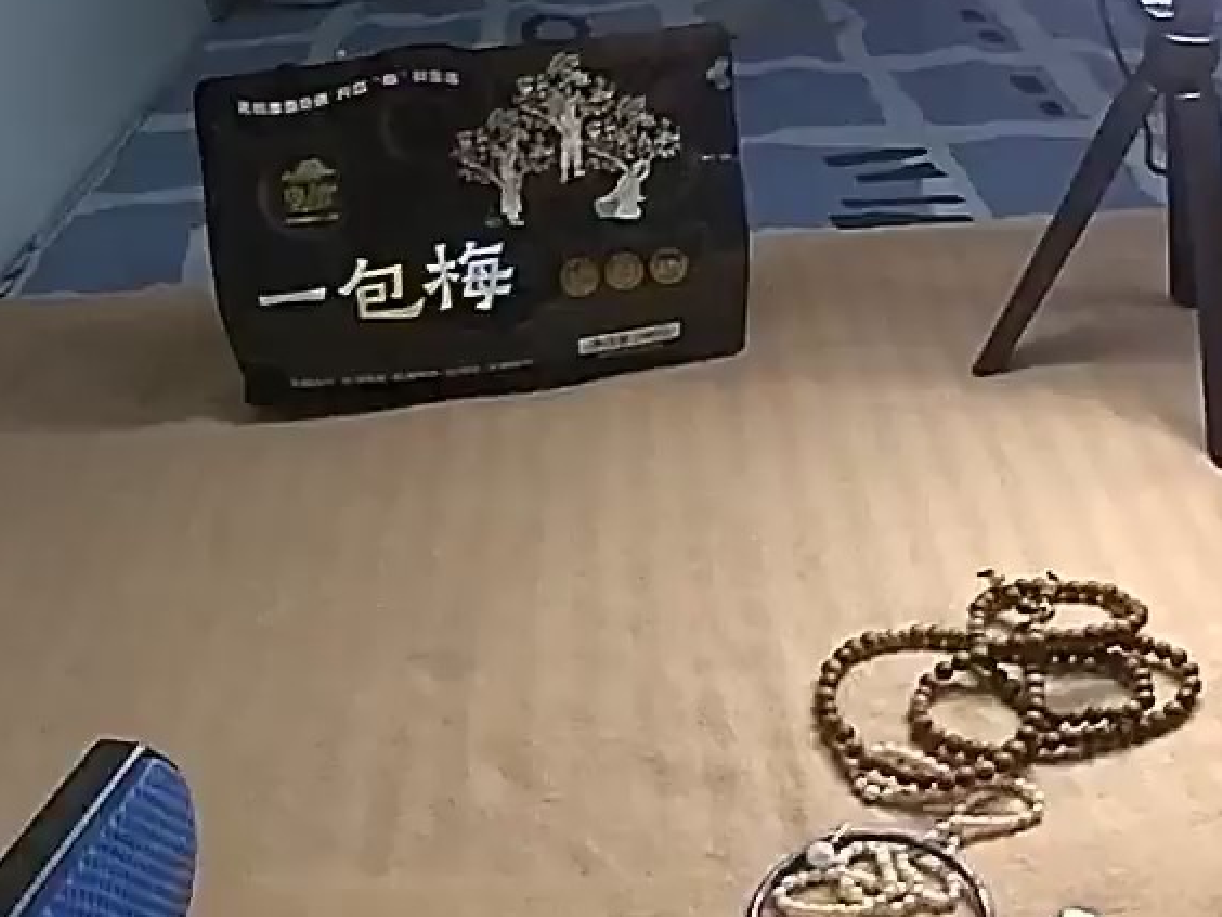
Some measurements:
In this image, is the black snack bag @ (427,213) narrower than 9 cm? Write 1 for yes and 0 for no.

0

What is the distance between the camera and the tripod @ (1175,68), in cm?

51.2 cm.

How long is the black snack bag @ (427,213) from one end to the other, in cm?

23.4 cm.

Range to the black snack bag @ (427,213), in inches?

22.0 in.

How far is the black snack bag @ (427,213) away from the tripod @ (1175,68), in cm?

31.8 cm.

